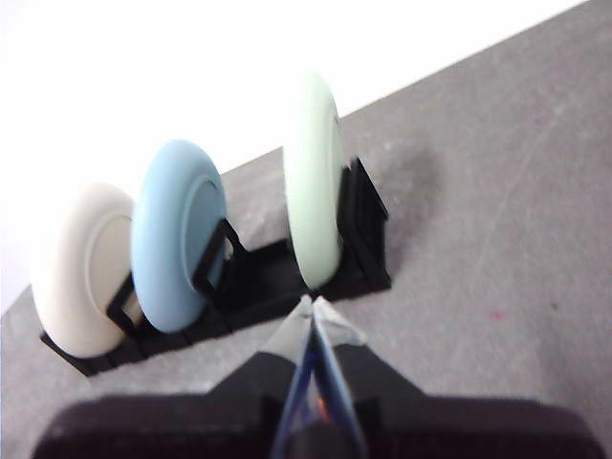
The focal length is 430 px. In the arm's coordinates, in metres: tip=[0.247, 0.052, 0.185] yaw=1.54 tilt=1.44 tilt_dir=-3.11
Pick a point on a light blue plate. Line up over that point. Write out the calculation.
Light blue plate: pixel (179, 209)
Going straight down, the gripper lands: below the image
Error right in the image ≈ -0.147 m
Error up in the image ≈ 0.244 m
Image right, in the arm's axes = (cos(yaw), sin(yaw)) = (cos(1.54), sin(1.54)) = (0.031, 1.000)
Image up, in the arm's axes = (-sin(yaw), cos(yaw)) = (-1.000, 0.031)
Move = error right × image right + error up × image up = -0.147 × (0.031, 1.000) + 0.244 × (-1.000, 0.031) = (-0.249, -0.139) m
Target = tip + move = (0.247, 0.052) + (-0.249, -0.139) = (-0.002, -0.087) m
Distance to move = √((-0.249)² + (-0.139)²) = 0.285 m
Lined up to begin with (within 0.02 m)? 0.285 ≥ 0.02, so no
